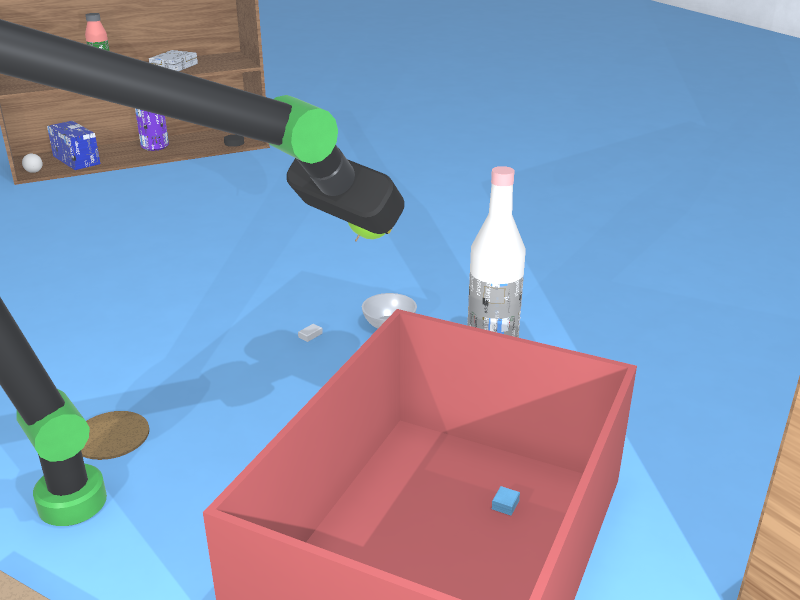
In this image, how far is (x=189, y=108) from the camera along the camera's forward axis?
2.707 feet

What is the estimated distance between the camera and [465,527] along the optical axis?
967mm

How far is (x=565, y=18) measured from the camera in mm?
3491

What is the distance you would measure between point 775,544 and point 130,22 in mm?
1797

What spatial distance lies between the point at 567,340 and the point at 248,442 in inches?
20.54

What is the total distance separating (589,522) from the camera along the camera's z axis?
857 millimetres

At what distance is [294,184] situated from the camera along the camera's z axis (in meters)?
1.035

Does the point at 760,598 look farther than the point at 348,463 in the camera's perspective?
No

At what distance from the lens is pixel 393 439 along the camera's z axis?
1.105 m

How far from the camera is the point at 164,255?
1.581 meters

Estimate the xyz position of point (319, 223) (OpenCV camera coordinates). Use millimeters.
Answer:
(-162, -154, 1707)

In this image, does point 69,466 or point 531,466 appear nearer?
point 69,466

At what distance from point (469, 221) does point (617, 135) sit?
0.685m

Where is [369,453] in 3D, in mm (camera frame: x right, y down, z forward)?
(-38, 193, 1065)

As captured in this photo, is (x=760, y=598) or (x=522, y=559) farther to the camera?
(x=522, y=559)

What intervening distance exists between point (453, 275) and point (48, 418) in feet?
2.576

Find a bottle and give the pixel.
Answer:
(497, 263)

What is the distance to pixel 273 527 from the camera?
0.867 m
